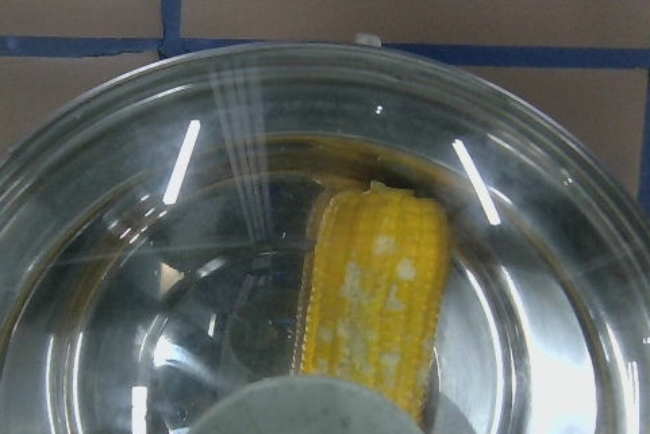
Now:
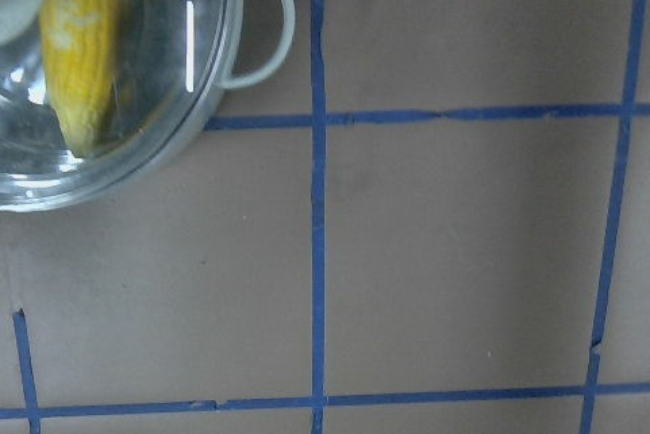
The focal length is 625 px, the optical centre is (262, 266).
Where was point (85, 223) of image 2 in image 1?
out of view
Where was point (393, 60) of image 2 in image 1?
out of view
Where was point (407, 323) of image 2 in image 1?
out of view
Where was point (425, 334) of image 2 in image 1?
out of view
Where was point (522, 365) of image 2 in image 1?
out of view
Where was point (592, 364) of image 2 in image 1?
out of view
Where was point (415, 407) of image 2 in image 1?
out of view
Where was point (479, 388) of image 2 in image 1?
out of view
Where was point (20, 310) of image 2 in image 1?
out of view
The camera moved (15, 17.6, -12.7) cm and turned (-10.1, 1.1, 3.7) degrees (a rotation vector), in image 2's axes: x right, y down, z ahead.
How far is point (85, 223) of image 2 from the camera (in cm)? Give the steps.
Match in image 1: out of view, so can't triangulate
Depth by eye: about 49.6 cm
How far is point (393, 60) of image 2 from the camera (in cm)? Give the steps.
Match in image 1: out of view, so can't triangulate
Depth by eye: about 46.8 cm
